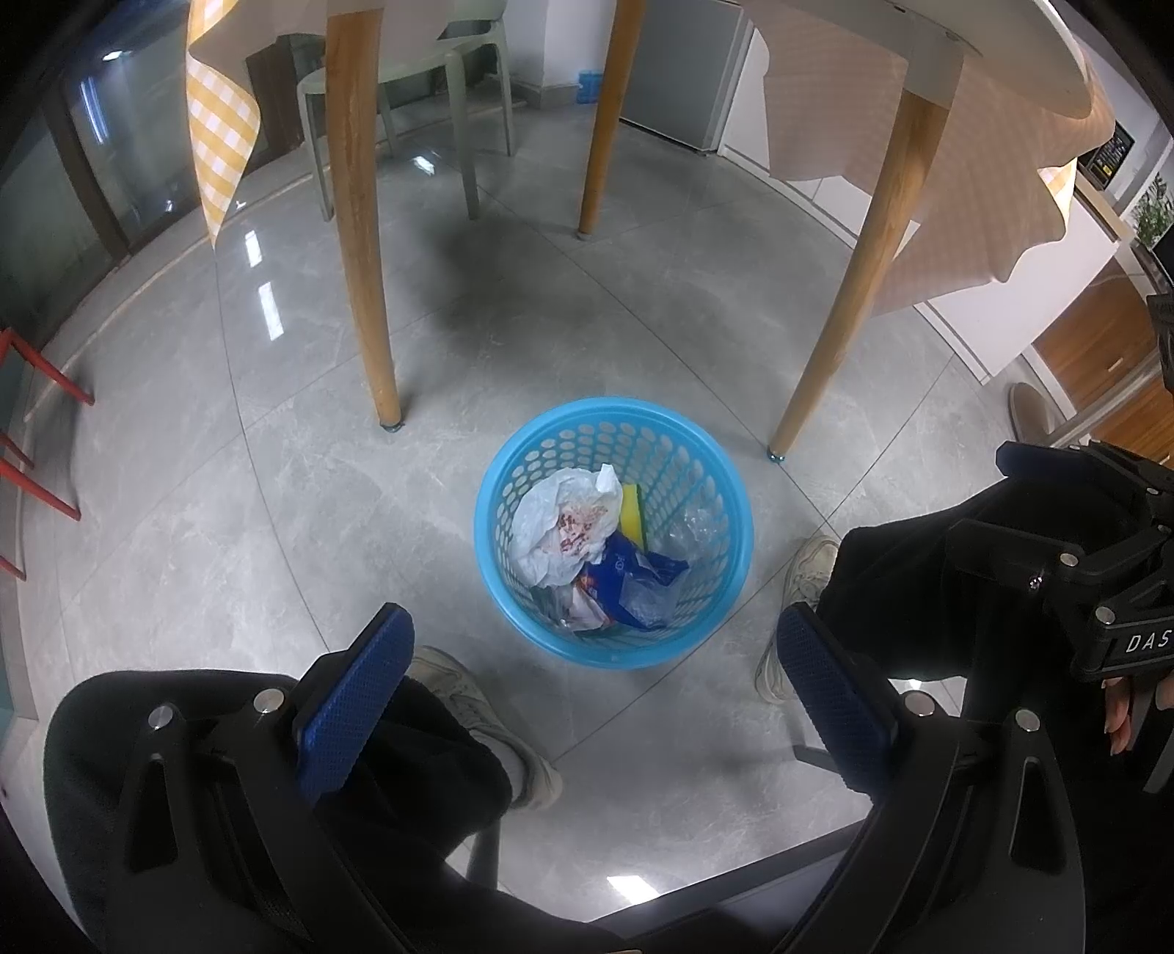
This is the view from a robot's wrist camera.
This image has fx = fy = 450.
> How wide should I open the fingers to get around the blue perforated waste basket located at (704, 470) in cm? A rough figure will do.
26
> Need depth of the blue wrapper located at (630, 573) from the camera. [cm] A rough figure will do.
44
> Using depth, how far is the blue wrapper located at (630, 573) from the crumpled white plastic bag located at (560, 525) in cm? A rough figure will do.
10
